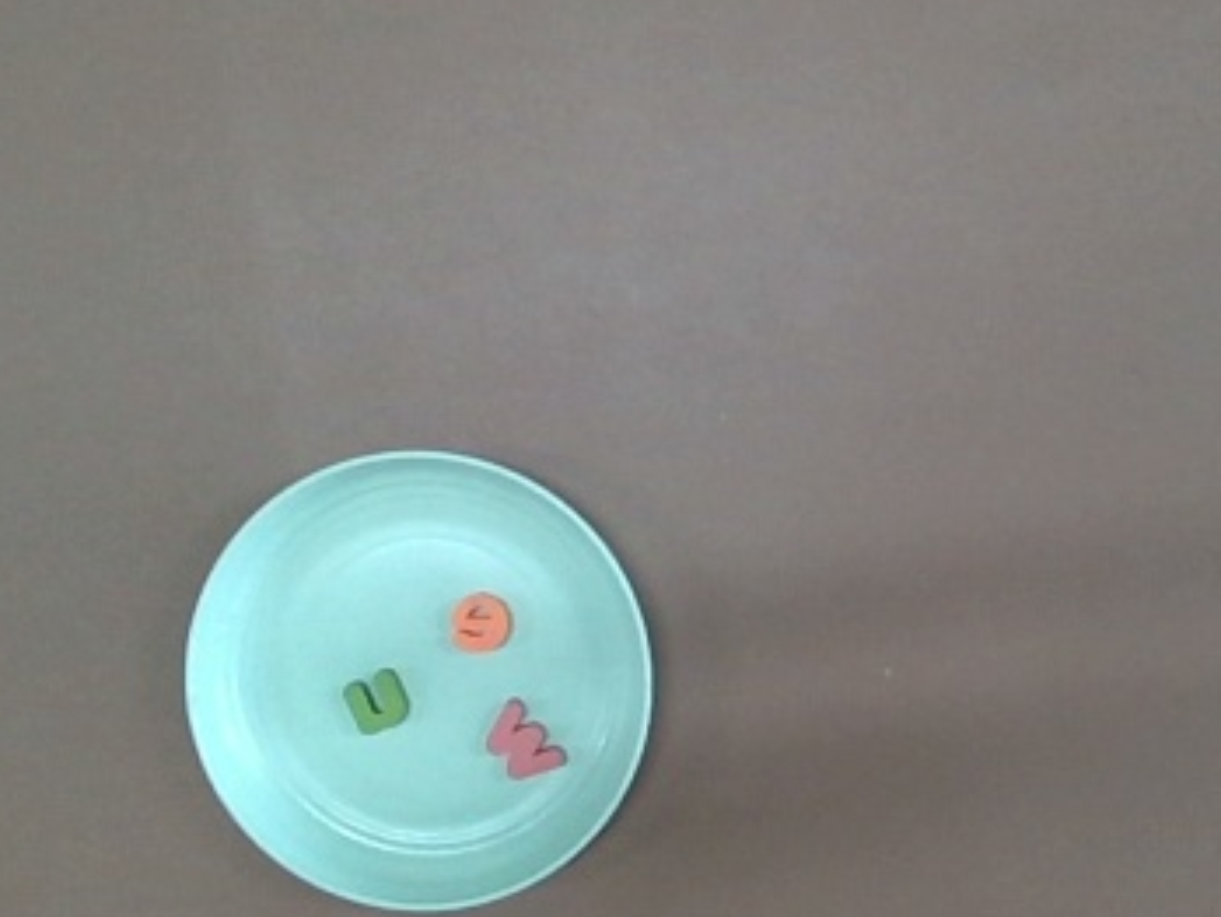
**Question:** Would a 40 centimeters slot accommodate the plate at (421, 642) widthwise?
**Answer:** Yes.

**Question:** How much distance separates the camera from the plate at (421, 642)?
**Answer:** 59.2 centimeters.

